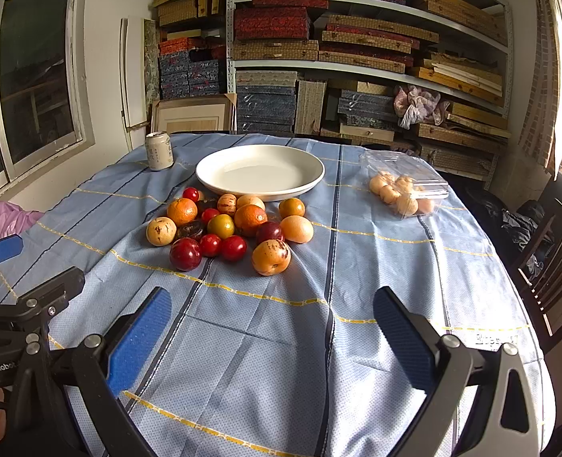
Question: Find the distance between the surface at (251, 343) and the camera. In millimetres, please.
Answer: 220

Question: Can you tell how far the surface at (187, 395) is from the camera in millimetres?
Answer: 168

Question: I need the actual distance from the surface at (198, 285) to the surface at (193, 323), not the on-screen one. In millimetres, please.
Answer: 54

Question: is the surface at (198, 285) nearer to camera compared to the surface at (155, 35)
Return a boolean.
Answer: True

Question: Looking at this photo, what's the depth of the surface at (155, 76) in millimetres?
Answer: 1433

Question: What's the distance to the surface at (264, 324) from the camera position in millimetres?
Answer: 238

